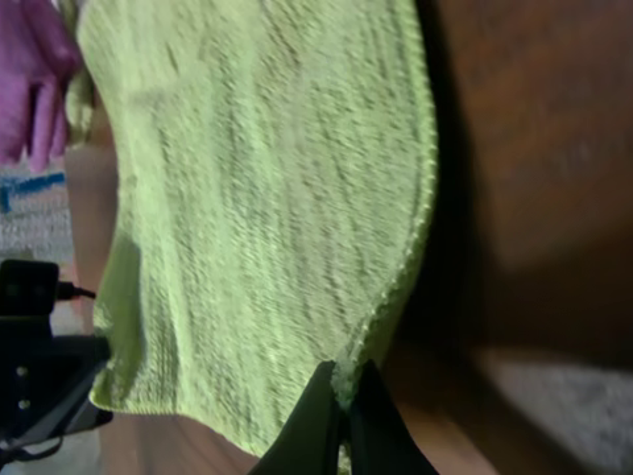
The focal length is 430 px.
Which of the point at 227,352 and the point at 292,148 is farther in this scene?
the point at 227,352

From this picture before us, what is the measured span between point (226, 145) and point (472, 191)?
0.370 feet

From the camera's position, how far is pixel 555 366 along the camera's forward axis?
6.8cm

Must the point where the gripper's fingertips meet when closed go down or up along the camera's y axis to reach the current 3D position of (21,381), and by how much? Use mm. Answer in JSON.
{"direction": "down", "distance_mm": 58}

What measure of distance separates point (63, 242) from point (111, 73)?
1.037 m

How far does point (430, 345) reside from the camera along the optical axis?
92 millimetres

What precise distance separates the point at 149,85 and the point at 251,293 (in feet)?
0.467

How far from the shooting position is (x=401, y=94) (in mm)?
89

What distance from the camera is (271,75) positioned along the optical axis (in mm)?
134

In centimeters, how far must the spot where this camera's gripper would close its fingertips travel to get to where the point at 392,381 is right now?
1.5

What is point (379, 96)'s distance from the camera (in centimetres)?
9.5

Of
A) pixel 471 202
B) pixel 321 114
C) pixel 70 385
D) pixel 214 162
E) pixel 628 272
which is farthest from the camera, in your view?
pixel 70 385

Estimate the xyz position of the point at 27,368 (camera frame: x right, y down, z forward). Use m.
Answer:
(-0.186, 0.085, 0.286)

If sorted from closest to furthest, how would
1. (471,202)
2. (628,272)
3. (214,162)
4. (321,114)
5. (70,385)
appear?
(628,272) → (471,202) → (321,114) → (214,162) → (70,385)

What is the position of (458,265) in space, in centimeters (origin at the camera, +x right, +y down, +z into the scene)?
(2.8, 0.6, 8.3)

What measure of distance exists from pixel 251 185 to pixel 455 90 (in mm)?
90

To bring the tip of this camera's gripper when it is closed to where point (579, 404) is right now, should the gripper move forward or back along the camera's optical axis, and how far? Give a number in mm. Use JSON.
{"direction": "back", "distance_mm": 30}

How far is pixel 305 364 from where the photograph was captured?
0.445ft

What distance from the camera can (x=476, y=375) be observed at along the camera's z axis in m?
0.082

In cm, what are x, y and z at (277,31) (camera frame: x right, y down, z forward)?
(-1.1, -6.2, 12.8)

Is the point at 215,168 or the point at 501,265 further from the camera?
the point at 215,168

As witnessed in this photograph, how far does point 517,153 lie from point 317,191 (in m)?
0.061

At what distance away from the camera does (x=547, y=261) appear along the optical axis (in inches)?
2.65

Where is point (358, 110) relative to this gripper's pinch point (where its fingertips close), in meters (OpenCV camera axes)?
(0.004, -0.065, 0.007)

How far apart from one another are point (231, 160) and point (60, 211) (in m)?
1.216

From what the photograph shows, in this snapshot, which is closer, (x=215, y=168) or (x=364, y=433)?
(x=364, y=433)

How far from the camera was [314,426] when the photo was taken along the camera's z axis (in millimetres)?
64
